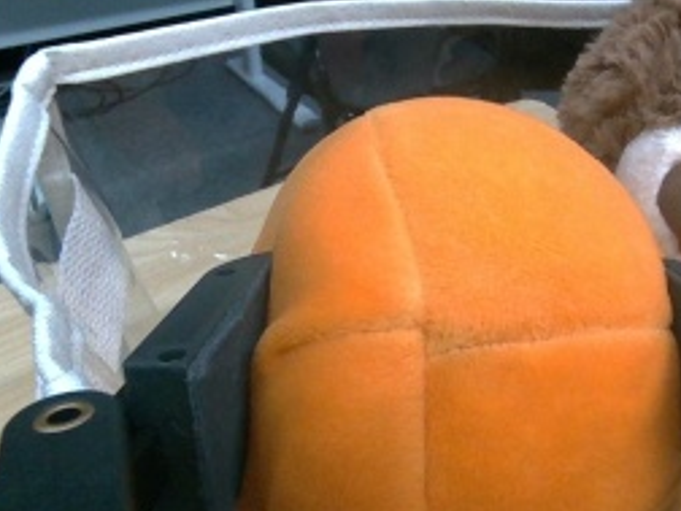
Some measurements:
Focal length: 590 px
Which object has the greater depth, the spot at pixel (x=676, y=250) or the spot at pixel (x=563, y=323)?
The spot at pixel (x=676, y=250)
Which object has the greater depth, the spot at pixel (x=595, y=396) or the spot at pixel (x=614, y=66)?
The spot at pixel (x=614, y=66)
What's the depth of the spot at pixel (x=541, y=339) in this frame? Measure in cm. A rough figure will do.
8 centimetres
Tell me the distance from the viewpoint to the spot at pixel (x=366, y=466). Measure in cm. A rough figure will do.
8 centimetres
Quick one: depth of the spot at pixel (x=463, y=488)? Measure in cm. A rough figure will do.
8 centimetres
